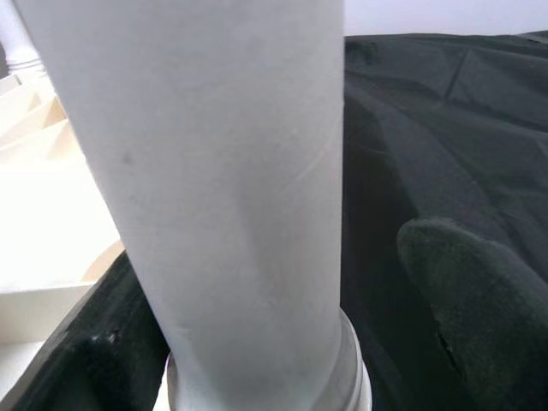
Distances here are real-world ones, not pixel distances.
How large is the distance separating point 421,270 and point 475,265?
18 millimetres

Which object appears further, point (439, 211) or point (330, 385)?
point (439, 211)

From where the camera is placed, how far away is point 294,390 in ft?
0.217

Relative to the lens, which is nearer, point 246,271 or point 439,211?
point 246,271

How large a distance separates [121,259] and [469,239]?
0.074 m

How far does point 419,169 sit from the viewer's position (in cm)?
30.7

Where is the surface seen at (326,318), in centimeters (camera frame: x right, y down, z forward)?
(1.0, 2.3, 6.7)

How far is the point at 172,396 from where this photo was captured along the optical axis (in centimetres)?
7.4

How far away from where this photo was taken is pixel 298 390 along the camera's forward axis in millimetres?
66

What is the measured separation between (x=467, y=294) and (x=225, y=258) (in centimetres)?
5.2

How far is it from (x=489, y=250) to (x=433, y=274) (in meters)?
0.015

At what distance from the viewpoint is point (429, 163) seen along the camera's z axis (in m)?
0.313

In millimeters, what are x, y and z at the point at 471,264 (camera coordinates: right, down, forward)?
(41, 13, 72)

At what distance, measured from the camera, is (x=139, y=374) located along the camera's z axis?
2.37 inches

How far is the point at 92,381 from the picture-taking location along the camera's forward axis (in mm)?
57

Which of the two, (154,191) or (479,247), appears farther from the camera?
(479,247)

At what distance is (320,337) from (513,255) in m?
0.044

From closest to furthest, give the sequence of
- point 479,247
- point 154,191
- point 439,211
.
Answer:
point 154,191 < point 479,247 < point 439,211

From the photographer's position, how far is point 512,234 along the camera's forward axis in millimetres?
246

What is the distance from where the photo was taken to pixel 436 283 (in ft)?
0.266

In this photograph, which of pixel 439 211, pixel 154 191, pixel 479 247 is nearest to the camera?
pixel 154 191

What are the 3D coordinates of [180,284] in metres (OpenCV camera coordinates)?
(-0.016, 0.014, 0.057)
